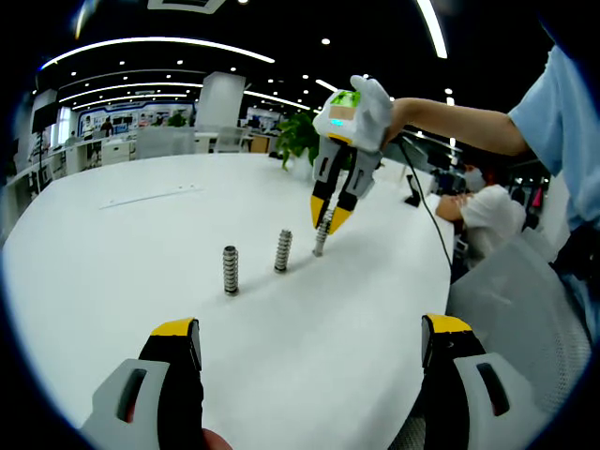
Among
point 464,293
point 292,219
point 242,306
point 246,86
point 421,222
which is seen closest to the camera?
point 242,306

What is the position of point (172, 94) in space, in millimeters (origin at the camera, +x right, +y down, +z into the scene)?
(-4246, -4167, 4046)

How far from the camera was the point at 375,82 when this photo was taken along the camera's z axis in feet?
0.47

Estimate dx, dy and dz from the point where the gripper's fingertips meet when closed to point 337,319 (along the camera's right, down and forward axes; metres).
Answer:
(0.029, 0.042, 0.085)

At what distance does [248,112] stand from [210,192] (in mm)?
6092

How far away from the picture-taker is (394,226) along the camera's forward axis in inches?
19.73

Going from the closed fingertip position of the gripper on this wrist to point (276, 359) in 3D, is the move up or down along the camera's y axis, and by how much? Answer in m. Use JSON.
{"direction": "down", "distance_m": 0.056}

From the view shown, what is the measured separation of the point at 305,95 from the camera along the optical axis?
5314 millimetres

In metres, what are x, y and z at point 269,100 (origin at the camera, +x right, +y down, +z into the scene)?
(-1.227, -4.038, 5.324)

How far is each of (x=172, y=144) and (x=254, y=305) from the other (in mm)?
1349

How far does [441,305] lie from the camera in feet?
0.79

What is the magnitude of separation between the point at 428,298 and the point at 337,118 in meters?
0.28

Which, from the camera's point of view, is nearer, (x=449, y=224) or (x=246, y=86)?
(x=449, y=224)

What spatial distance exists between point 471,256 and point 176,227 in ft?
3.70

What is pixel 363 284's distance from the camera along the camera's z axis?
26.4 cm

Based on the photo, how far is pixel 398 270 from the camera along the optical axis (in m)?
0.31

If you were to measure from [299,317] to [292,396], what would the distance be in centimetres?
8.9

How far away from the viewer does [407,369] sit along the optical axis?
0.474 ft

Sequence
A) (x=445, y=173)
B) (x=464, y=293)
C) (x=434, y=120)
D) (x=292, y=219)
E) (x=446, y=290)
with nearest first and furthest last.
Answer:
(x=434, y=120)
(x=464, y=293)
(x=446, y=290)
(x=292, y=219)
(x=445, y=173)

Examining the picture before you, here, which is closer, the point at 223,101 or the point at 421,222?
the point at 421,222

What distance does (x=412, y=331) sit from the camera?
19.3 cm

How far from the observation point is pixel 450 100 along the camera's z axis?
9.421ft

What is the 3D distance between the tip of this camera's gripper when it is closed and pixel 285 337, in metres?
0.07

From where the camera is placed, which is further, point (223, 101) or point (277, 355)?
point (223, 101)

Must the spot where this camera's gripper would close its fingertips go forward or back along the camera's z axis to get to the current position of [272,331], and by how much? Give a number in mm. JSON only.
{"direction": "forward", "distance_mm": 56}

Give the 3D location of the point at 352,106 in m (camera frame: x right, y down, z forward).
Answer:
(0.044, -0.118, 0.164)

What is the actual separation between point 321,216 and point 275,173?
1.718 ft
